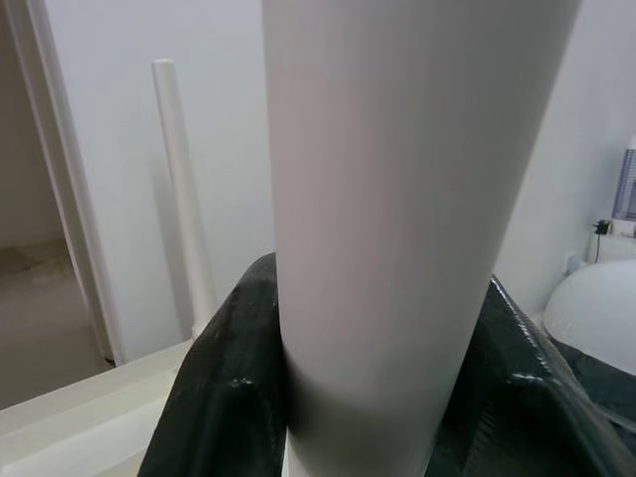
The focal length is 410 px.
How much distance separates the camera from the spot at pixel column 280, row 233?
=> about 2.2 in
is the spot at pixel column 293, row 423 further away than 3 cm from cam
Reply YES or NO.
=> YES
